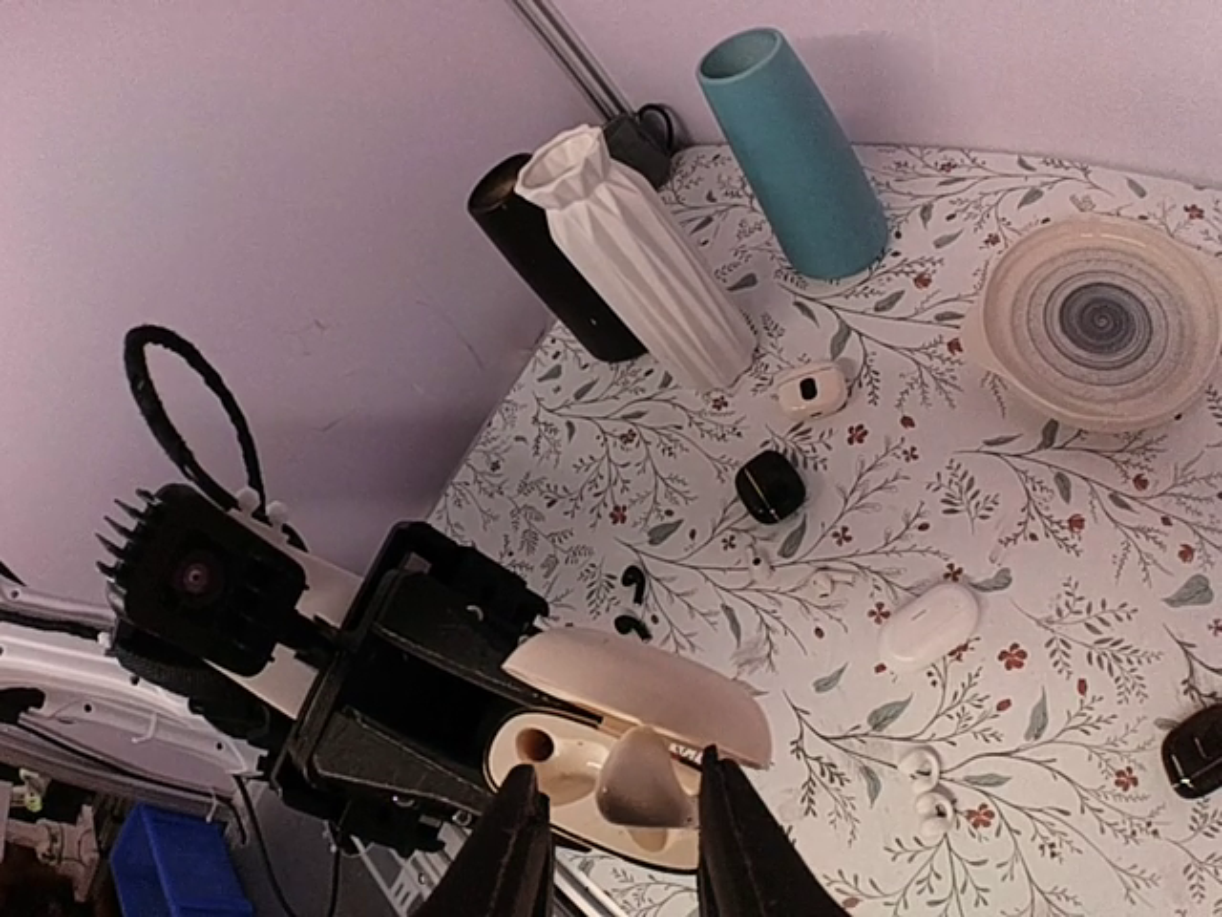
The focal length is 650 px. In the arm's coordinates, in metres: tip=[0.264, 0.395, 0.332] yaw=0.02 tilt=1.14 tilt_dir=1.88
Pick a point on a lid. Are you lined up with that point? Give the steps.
Lid: pixel (631, 682)
Going straight down, the gripper lands at: (631, 789)
Gap right in the image: about -0.001 m
Gap up in the image: about 0.019 m
Image right, in the arm's axes = (cos(yaw), sin(yaw)) = (cos(0.02), sin(0.02)) = (1.000, 0.020)
Image up, in the arm's axes = (-sin(yaw), cos(yaw)) = (-0.020, 1.000)
Move = gap right * image right + gap up * image up = -0.001 * (1.000, 0.020) + 0.019 * (-0.020, 1.000) = (-0.001, 0.019) m
Goal = tip + move = (0.264, 0.395) + (-0.001, 0.019) = (0.263, 0.414) m
Distance to move = sqrt((-0.001)^2 + 0.019^2) = 0.019 m
Lined up (within 0.02 m)? 0.019 < 0.02, so yes
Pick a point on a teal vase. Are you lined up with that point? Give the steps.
Teal vase: pixel (791, 148)
Going straight down, the gripper lands at: (631, 789)
Gap right in the image: about 0.052 m
Gap up in the image: about 0.411 m
Image right, in the arm's axes = (cos(yaw), sin(yaw)) = (cos(0.02), sin(0.02)) = (1.000, 0.020)
Image up, in the arm's axes = (-sin(yaw), cos(yaw)) = (-0.020, 1.000)
Move = gap right * image right + gap up * image up = 0.052 * (1.000, 0.020) + 0.411 * (-0.020, 1.000) = (0.044, 0.412) m
Goal = tip + move = (0.264, 0.395) + (0.044, 0.412) = (0.308, 0.807) m
Distance to move = sqrt(0.044^2 + 0.412^2) = 0.414 m
Lined up (within 0.02 m)? 0.414 >= 0.02, so no
